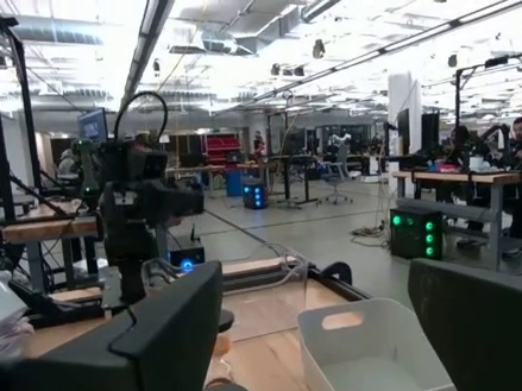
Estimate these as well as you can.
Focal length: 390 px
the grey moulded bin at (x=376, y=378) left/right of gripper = right
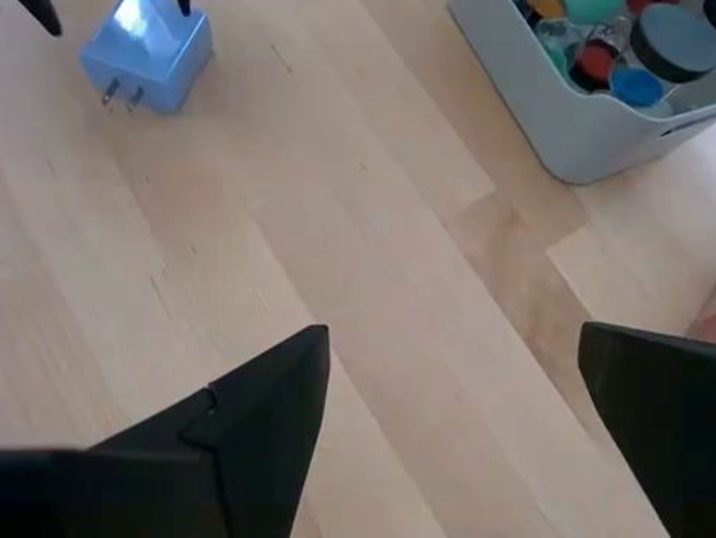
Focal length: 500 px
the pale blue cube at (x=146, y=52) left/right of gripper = left
